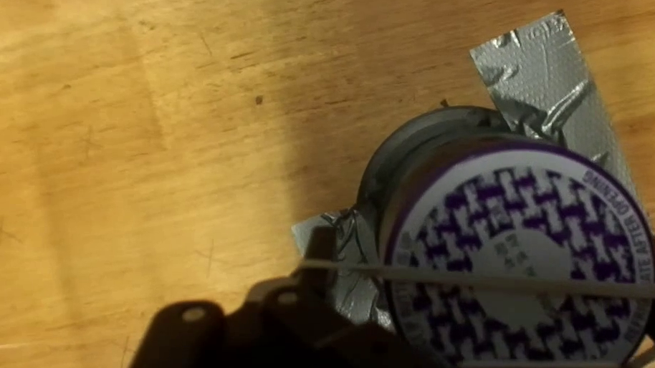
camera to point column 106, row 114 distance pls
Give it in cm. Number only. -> 27.8
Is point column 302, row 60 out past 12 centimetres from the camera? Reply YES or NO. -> YES
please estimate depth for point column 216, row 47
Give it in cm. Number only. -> 26.7
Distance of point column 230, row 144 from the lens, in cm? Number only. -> 26.9
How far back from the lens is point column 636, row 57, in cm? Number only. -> 23.5
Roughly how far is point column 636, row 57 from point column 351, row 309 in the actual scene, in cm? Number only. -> 18.4
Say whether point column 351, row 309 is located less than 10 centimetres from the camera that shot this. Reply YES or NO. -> NO
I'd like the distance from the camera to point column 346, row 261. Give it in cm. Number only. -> 26.4
